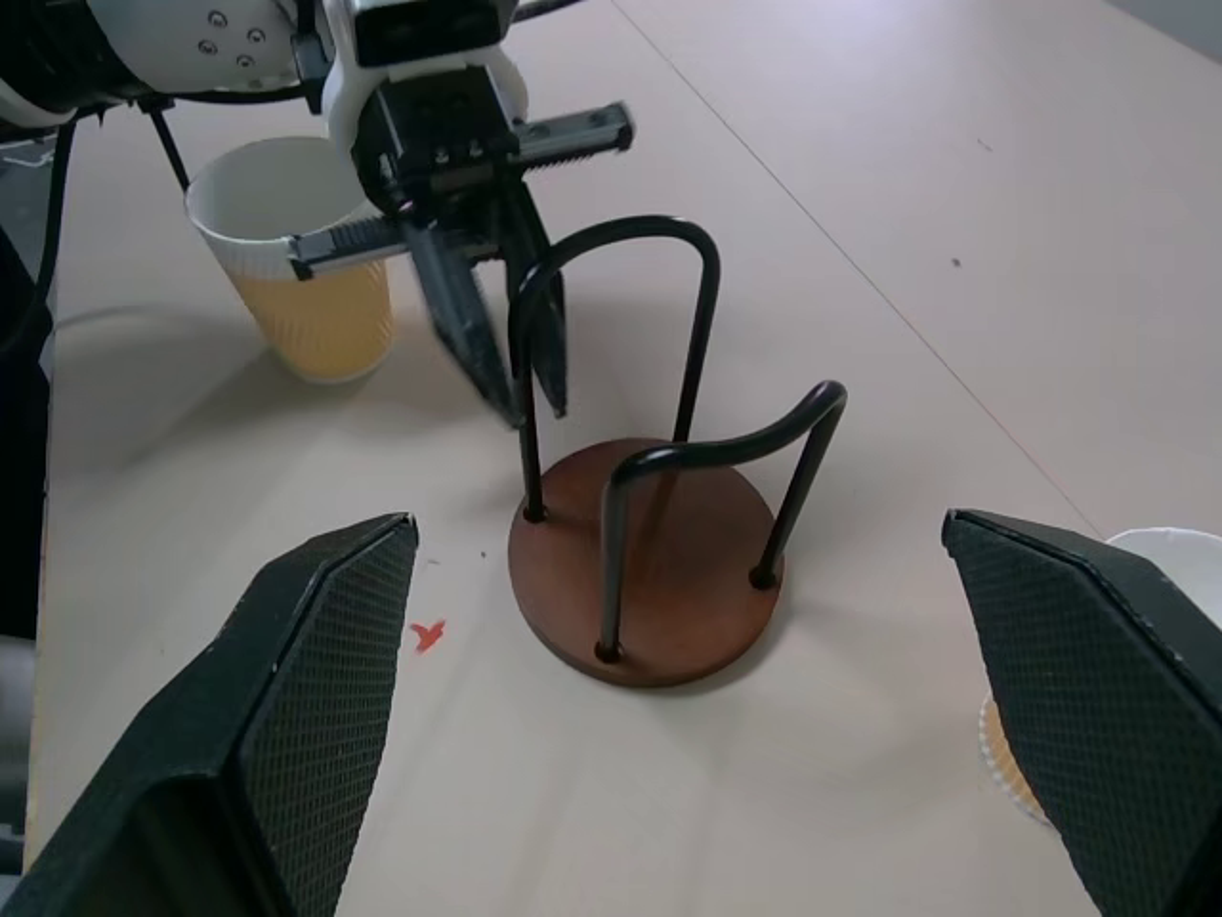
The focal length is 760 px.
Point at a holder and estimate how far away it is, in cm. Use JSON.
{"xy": [617, 530], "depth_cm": 19.8}
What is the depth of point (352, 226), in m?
0.235
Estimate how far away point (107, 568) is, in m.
0.291
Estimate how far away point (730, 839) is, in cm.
24.0
